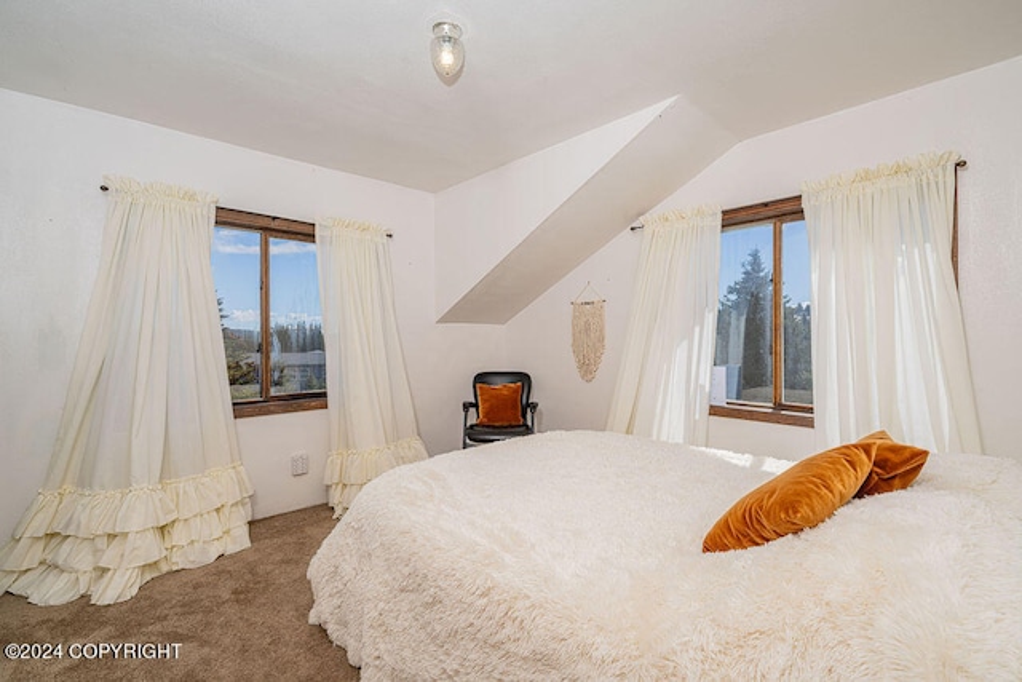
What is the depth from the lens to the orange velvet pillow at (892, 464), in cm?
130.9
